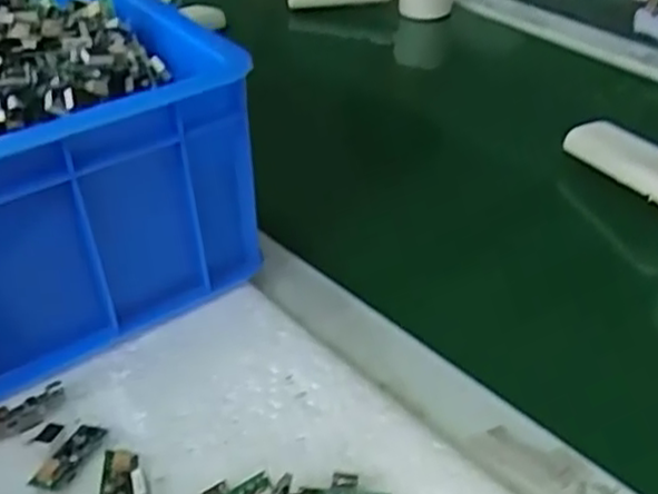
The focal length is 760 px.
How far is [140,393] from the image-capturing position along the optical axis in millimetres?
369

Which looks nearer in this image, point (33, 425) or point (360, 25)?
point (33, 425)

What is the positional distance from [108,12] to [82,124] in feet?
0.34

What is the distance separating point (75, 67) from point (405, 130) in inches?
21.35

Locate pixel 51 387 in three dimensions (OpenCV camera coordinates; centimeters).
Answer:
(-12.9, 6.6, 36.4)

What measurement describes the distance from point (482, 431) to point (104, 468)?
0.17 meters

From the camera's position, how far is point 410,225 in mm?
923

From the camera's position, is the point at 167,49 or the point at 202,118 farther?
the point at 167,49

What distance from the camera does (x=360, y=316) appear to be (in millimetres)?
424

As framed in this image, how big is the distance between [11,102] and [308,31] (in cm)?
50.0

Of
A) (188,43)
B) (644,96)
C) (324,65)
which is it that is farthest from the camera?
(324,65)

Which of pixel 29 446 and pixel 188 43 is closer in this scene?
pixel 29 446

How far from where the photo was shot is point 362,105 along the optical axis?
84.5 centimetres

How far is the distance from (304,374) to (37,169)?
154 mm

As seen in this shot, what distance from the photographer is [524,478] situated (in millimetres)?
340

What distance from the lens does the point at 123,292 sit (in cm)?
39.5

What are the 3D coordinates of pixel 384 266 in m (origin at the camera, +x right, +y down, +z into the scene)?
(0.070, 0.024, 0.954)

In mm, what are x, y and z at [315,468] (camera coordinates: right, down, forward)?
(-6, 97, 334)

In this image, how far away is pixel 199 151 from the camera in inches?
14.39

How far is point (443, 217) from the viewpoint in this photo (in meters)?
0.91

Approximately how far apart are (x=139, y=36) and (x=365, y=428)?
23.7 cm

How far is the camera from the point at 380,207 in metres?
0.92

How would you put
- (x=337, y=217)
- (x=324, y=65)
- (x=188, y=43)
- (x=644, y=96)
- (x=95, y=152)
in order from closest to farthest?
(x=95, y=152) → (x=188, y=43) → (x=644, y=96) → (x=324, y=65) → (x=337, y=217)
